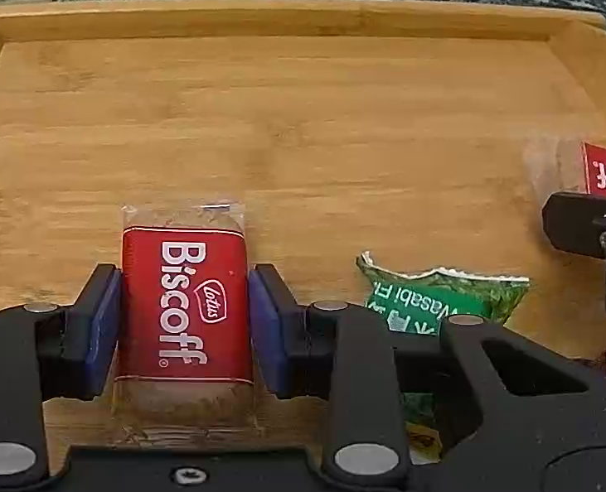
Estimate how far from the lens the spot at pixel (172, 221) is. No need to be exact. It's about 16 cm away.
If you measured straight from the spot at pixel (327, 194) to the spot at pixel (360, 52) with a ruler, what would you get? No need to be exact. Roughly 10 cm in a straight line.
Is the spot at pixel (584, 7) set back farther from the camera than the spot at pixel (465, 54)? yes
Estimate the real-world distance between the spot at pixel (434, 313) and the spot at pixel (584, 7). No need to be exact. Best guess: 38 cm.
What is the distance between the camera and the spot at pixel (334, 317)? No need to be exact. 11 cm from the camera.
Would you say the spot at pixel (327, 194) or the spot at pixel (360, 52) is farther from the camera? It would be the spot at pixel (360, 52).
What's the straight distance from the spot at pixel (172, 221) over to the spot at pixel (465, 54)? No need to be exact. Roughly 20 cm in a straight line.
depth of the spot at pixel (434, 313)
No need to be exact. Close to 15 cm.
